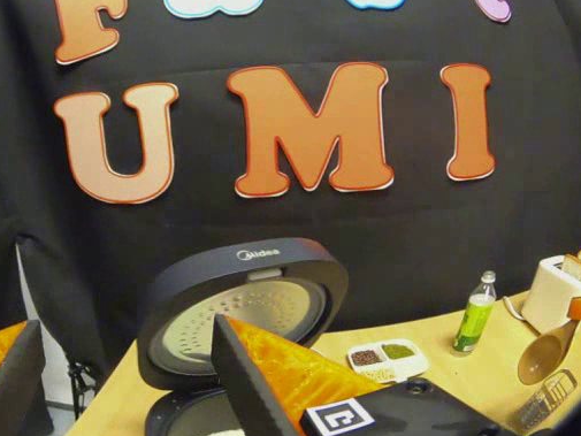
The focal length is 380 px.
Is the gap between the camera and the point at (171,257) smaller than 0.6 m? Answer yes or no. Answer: No
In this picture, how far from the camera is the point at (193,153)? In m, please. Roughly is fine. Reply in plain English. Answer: The z-distance from the camera to the point at (193,153) is 0.84 m.
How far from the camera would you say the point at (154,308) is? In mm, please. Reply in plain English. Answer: Measured from the camera, the point at (154,308) is 316 mm away.
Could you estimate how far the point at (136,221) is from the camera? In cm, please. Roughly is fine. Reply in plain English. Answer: Measured from the camera, the point at (136,221) is 91 cm away.
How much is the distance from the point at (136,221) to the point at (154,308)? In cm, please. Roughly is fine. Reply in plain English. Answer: From the point at (136,221) to the point at (154,308) it is 66 cm.
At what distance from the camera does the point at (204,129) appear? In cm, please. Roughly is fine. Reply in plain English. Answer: The camera is separated from the point at (204,129) by 82 cm.
